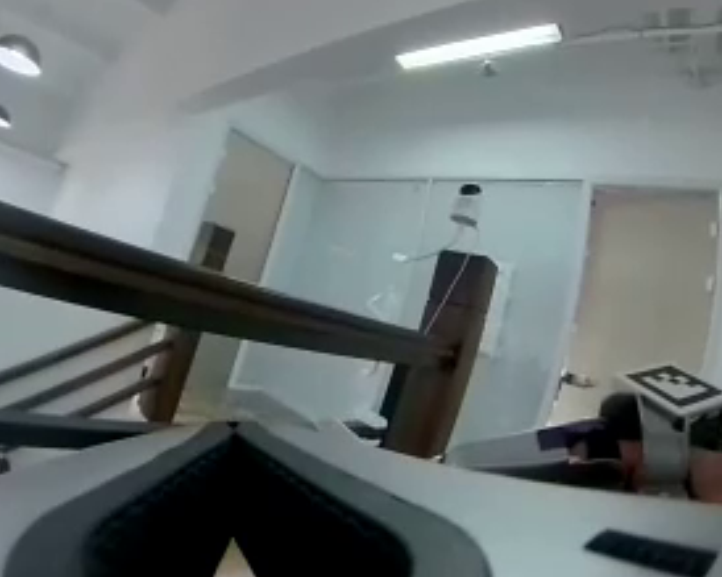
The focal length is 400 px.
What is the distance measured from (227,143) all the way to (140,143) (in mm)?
953

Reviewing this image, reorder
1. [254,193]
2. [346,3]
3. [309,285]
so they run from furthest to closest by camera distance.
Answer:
1. [309,285]
2. [254,193]
3. [346,3]

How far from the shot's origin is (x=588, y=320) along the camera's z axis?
9.662 ft

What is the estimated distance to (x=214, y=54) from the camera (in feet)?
7.645

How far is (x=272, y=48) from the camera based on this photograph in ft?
6.330

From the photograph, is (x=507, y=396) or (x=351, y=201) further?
(x=351, y=201)

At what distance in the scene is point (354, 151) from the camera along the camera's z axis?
4.033 metres

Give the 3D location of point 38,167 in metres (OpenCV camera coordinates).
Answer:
(-4.982, -1.834, 4.653)

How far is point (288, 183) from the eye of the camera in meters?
3.995

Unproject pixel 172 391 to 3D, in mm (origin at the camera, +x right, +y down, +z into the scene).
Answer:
(-1020, 612, 2059)

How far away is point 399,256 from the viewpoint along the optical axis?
3678 mm

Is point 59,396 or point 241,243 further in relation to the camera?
point 241,243

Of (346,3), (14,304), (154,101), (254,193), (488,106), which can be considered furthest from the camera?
(254,193)

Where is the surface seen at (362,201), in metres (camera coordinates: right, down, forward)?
(0.032, -0.855, 3.959)

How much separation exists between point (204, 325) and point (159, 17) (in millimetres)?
4366

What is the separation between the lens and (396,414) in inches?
43.61

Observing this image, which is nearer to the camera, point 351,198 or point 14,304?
point 14,304

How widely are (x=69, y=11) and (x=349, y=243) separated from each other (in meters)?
4.222

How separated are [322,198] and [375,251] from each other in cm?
90.9

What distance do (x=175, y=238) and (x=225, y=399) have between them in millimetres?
1819

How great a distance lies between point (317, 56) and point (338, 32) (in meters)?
0.199

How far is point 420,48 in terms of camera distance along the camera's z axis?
1.632 m

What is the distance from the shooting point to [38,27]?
3090 millimetres
